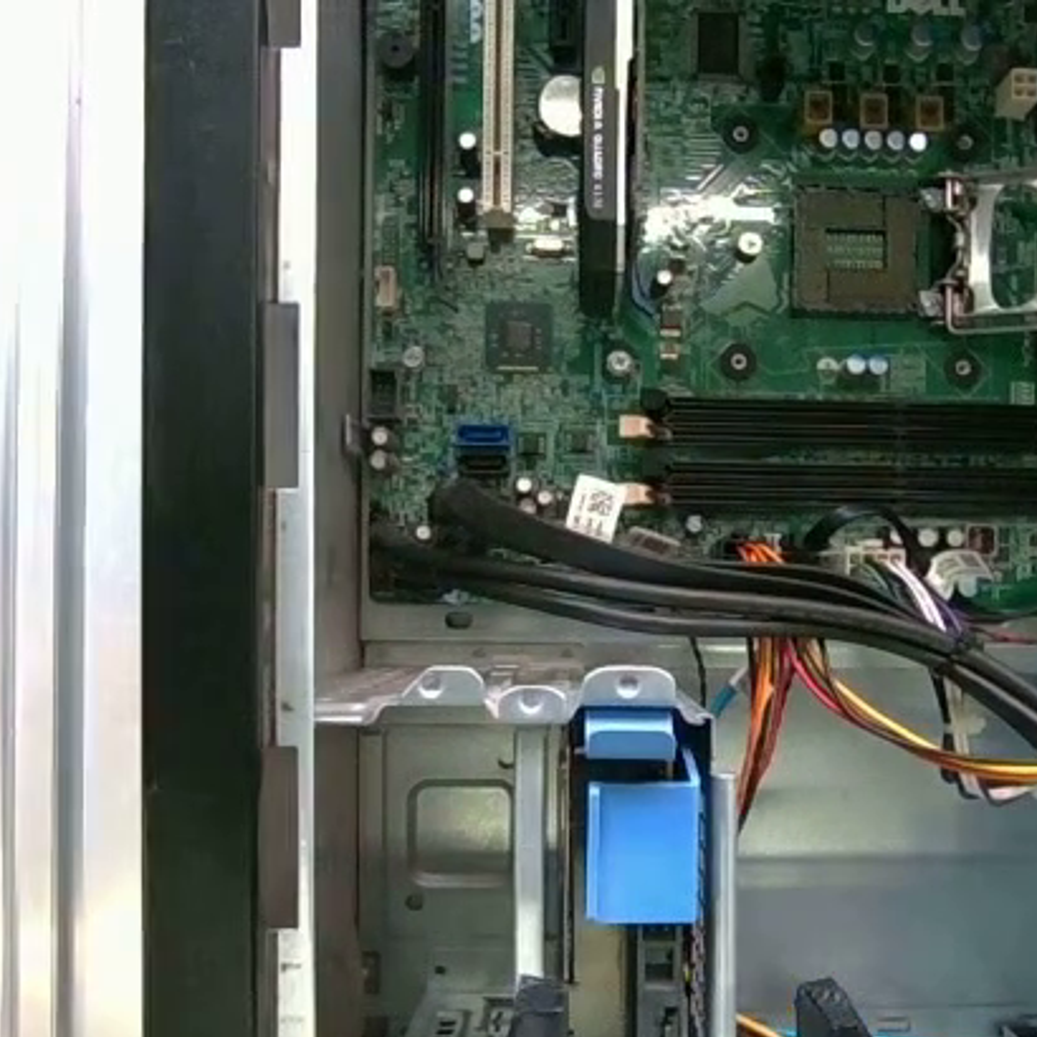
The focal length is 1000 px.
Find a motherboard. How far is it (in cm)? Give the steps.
Pixel: (666, 241)
Opposite edges: (372, 294), (1032, 304)
Apparent size = sqrt((1032 - 372)**2 + (304 - 294)**2) = 660 px
Physical size ~ 21.7 cm
Distance = focal length * physical size / apparent size = 1000 * 21.7 / 660 = 32.9 cm
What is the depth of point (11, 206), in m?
0.33
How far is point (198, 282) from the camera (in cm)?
16.5
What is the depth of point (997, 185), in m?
0.33
